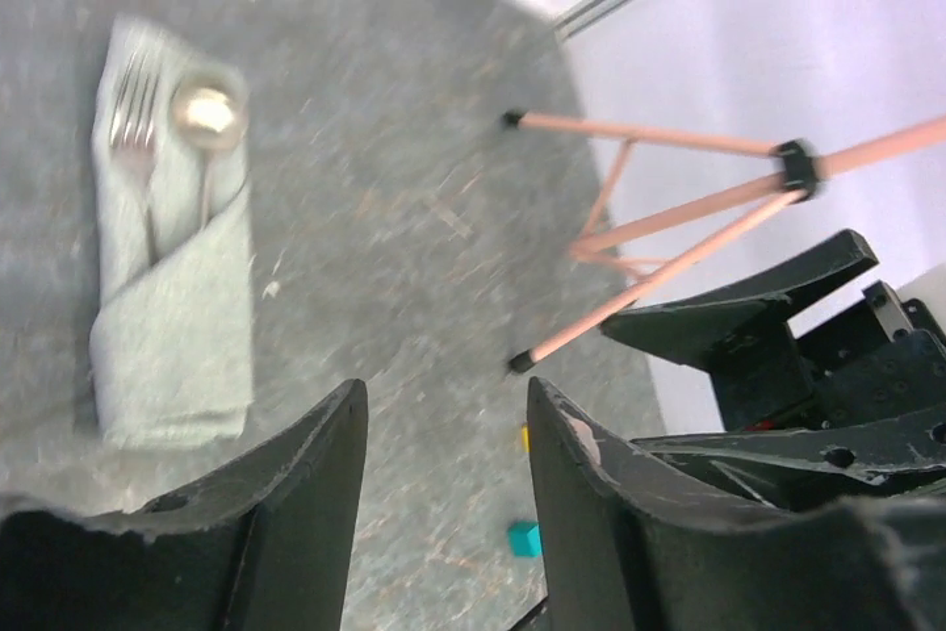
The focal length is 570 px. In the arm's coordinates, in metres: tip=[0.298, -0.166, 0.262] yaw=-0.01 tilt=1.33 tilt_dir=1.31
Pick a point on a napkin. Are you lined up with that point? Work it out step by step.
Napkin: at (170, 331)
Where the gripper would land if it went straight down: (129, 459)
Gap right in the picture ≈ 0.001 m
Gap up in the picture ≈ 0.070 m
Picture right, in the arm's axes = (cos(yaw), sin(yaw)) = (cos(-0.01), sin(-0.01)) = (1.000, -0.010)
Picture up, in the arm's axes = (-sin(yaw), cos(yaw)) = (0.010, 1.000)
Move = gap right × picture right + gap up × picture up = 0.001 × (1.000, -0.010) + 0.070 × (0.010, 1.000) = (0.002, 0.070) m
Target = tip + move = (0.298, -0.166) + (0.002, 0.070) = (0.300, -0.096) m
Length of the move = √(0.002² + 0.070²) = 0.070 m
Lined up (within 0.02 m)? 0.070 ≥ 0.02, so no
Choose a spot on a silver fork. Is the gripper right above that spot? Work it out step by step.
Silver fork: at (138, 84)
Where the gripper would land if it went straight down: (129, 459)
Gap right in the picture ≈ -0.042 m
Gap up in the picture ≈ 0.215 m
Picture right, in the arm's axes = (cos(yaw), sin(yaw)) = (cos(-0.01), sin(-0.01)) = (1.000, -0.010)
Picture up, in the arm's axes = (-sin(yaw), cos(yaw)) = (0.010, 1.000)
Move = gap right × picture right + gap up × picture up = -0.042 × (1.000, -0.010) + 0.215 × (0.010, 1.000) = (-0.040, 0.215) m
Target = tip + move = (0.298, -0.166) + (-0.040, 0.215) = (0.258, 0.049) m
Length of the move = √((-0.040)² + 0.215²) = 0.219 m
Lined up (within 0.02 m)? 0.219 ≥ 0.02, so no
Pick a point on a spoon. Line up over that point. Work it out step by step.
Spoon: at (208, 108)
Where the gripper would land if it went straight down: (129, 459)
Gap right in the picture ≈ 0.001 m
Gap up in the picture ≈ 0.227 m
Picture right, in the arm's axes = (cos(yaw), sin(yaw)) = (cos(-0.01), sin(-0.01)) = (1.000, -0.010)
Picture up, in the arm's axes = (-sin(yaw), cos(yaw)) = (0.010, 1.000)
Move = gap right × picture right + gap up × picture up = 0.001 × (1.000, -0.010) + 0.227 × (0.010, 1.000) = (0.003, 0.227) m
Target = tip + move = (0.298, -0.166) + (0.003, 0.227) = (0.301, 0.061) m
Length of the move = √(0.003² + 0.227²) = 0.227 m
Already lined up (within 0.02 m)? 0.227 ≥ 0.02, so no
